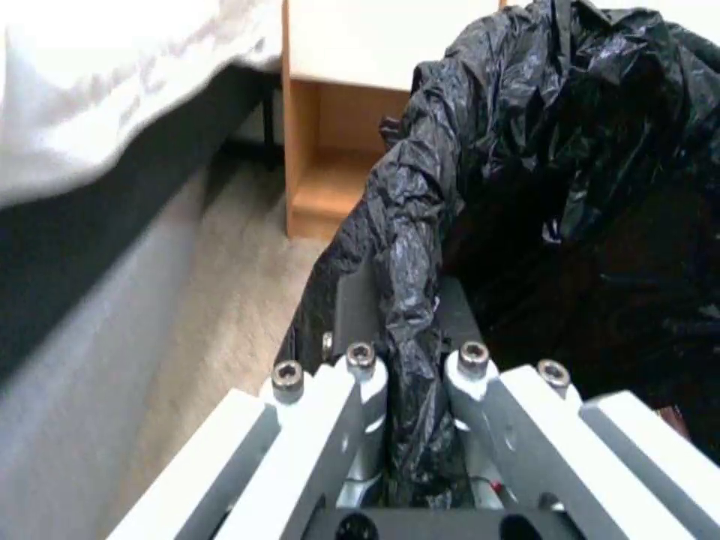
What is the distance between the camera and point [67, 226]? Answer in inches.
I'd say 13 inches.
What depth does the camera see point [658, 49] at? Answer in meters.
Roughly 0.15 meters.
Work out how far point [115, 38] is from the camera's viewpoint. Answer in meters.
Roughly 0.29 meters from the viewpoint.
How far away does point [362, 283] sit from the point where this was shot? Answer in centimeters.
Point [362, 283] sits about 11 centimeters away.
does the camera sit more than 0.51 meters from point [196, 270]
yes
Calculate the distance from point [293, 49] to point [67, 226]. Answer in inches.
I'd say 18 inches.
